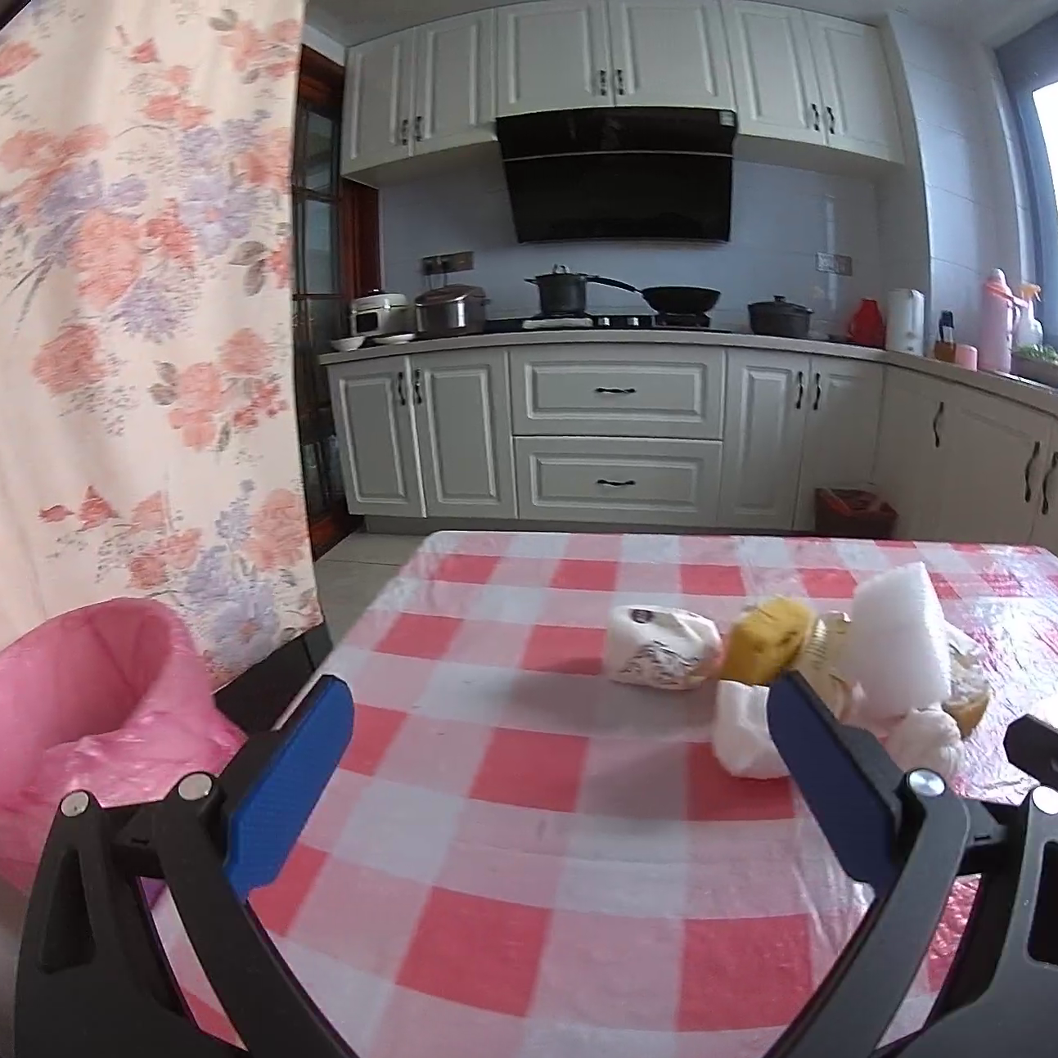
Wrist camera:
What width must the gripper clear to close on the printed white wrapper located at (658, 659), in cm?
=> Approx. 5.0 cm.
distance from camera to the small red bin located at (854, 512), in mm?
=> Approx. 1391 mm.
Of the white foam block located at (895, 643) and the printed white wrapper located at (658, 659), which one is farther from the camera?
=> The printed white wrapper.
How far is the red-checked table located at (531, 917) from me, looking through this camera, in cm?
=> Approx. 17.3 cm.
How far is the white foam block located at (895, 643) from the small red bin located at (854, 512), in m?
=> Approx. 1.396 m.
